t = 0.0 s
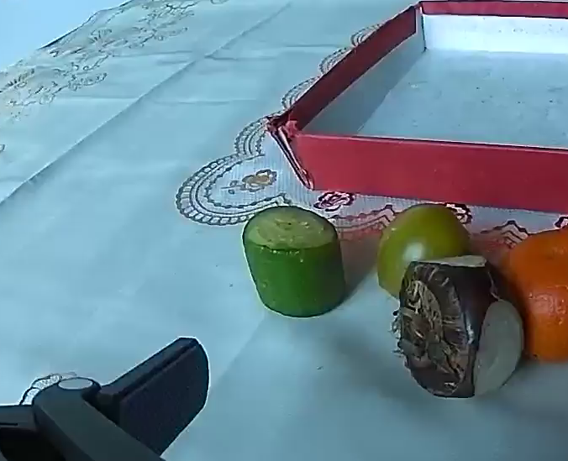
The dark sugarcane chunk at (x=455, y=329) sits 15.9 cm from the camera.
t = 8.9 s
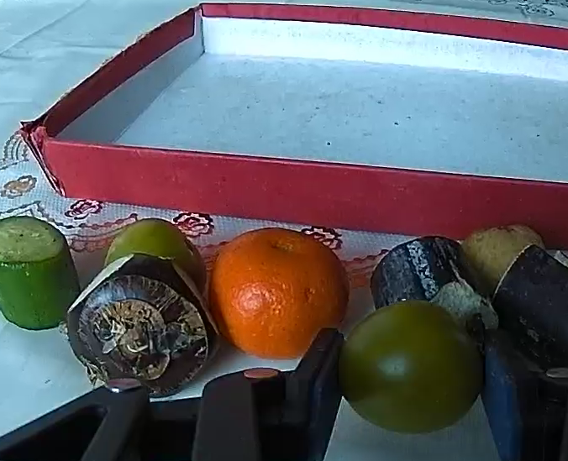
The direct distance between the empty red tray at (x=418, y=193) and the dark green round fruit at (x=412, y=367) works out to 10.4 cm.
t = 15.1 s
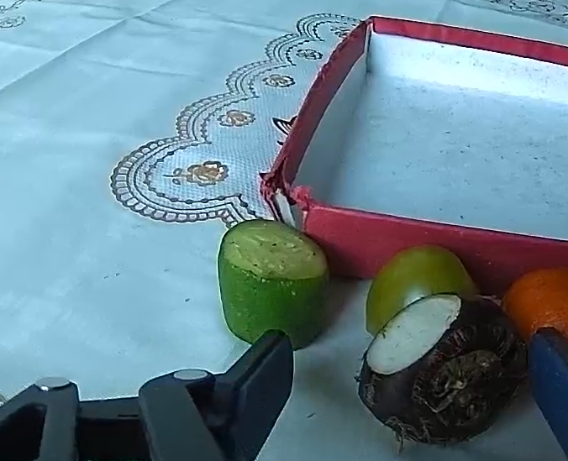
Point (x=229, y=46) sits 39.3 cm from the camera.
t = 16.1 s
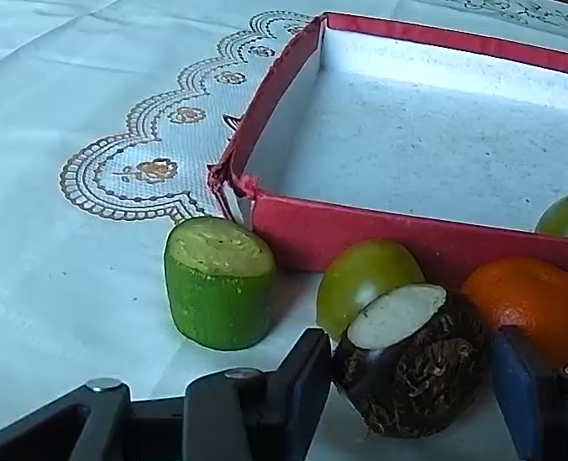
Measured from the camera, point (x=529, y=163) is 29.3 cm away.
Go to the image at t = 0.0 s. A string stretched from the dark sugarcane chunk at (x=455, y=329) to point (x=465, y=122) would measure 18.3 cm.
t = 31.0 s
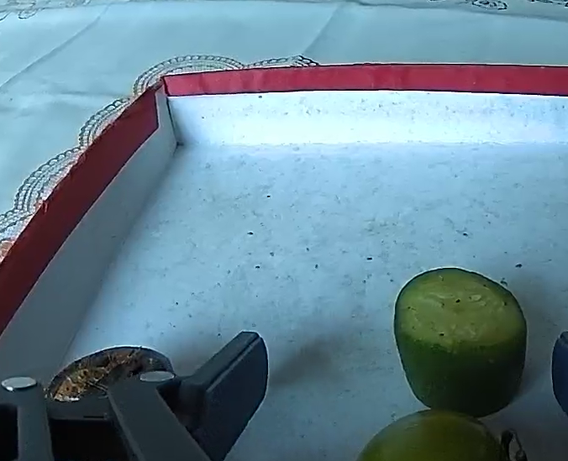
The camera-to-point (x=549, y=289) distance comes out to 18.7 cm.
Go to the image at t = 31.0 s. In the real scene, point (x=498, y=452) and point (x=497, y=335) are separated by 3.4 cm, point to point.
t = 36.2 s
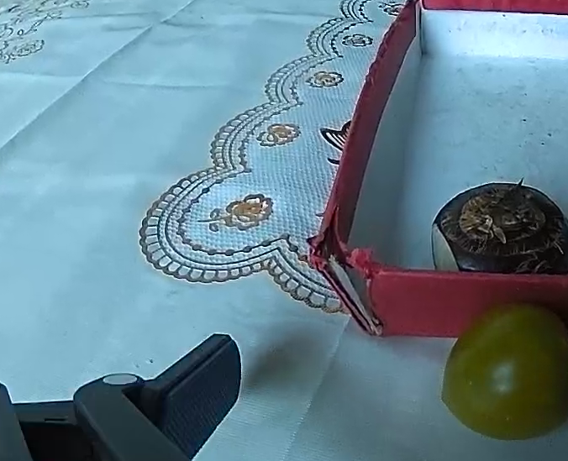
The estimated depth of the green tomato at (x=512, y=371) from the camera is 13.0 cm.
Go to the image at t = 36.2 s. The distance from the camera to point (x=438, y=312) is 16.3 cm.
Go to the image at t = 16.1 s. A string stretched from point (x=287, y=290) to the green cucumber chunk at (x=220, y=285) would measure 3.8 cm.
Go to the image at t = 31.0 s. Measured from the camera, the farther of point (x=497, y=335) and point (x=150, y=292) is point (x=150, y=292).
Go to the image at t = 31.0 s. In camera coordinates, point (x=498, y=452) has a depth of 11.7 cm.
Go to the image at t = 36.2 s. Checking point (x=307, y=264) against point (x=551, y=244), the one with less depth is point (x=551, y=244).
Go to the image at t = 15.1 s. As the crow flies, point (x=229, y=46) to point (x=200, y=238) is 20.0 cm.
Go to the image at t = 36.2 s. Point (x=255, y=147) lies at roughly 26.7 cm from the camera.
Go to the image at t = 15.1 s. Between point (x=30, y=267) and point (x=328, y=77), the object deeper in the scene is point (x=328, y=77).
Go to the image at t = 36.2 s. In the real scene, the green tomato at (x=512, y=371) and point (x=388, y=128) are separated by 12.8 cm, point to point.
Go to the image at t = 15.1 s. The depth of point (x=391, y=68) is 35.5 cm.
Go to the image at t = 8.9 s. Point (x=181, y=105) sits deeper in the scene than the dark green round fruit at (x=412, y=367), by 21.5 cm.
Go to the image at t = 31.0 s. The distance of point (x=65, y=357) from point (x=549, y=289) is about 15.7 cm.
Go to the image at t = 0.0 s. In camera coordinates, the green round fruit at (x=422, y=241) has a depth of 19.7 cm.
